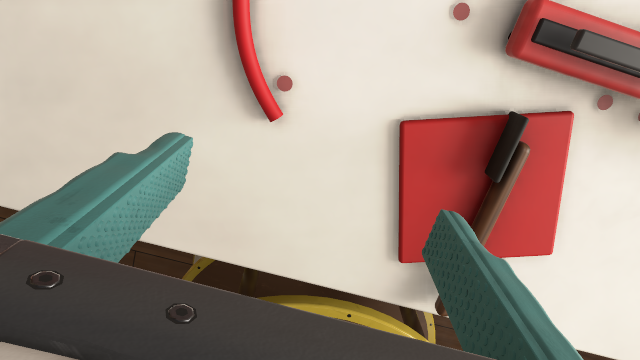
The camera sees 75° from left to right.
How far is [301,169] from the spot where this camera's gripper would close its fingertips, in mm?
274

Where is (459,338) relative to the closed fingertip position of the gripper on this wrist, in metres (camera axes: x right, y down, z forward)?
(0.050, 0.045, -0.045)

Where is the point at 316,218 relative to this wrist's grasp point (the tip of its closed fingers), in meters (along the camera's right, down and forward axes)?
(-0.001, 0.036, 0.293)

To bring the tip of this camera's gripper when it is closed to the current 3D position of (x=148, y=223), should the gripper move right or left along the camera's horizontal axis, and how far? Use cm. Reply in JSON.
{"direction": "left", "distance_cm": 5.6}

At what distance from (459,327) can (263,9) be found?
13.78 inches

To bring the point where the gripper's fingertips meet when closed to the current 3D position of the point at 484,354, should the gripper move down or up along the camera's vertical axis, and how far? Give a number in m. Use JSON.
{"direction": "down", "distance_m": 0.043}

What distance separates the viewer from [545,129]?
0.435 metres

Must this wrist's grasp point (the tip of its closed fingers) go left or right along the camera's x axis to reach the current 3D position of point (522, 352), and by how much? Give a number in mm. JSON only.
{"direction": "right", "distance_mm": 55}

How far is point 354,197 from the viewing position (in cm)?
47.0

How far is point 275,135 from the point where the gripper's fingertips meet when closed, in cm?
26.8

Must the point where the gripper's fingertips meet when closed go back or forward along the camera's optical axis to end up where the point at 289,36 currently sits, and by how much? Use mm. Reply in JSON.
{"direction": "forward", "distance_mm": 224}

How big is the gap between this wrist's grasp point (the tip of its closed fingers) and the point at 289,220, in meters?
0.298

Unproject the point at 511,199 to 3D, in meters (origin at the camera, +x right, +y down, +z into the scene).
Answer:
(0.211, 0.021, 0.462)

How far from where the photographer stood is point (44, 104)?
0.430m

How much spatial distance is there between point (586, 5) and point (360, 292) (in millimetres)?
385

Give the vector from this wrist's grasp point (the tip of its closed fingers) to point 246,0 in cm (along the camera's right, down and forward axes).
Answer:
(-6.4, -17.3, 20.1)

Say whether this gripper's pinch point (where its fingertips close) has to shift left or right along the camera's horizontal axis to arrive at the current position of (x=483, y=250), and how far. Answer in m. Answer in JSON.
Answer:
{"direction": "right", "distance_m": 0.063}

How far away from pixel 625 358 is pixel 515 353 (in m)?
0.598

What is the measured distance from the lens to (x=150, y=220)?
14.7 cm

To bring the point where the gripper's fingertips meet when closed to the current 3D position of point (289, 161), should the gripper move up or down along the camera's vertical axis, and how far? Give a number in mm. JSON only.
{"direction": "up", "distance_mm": 28}
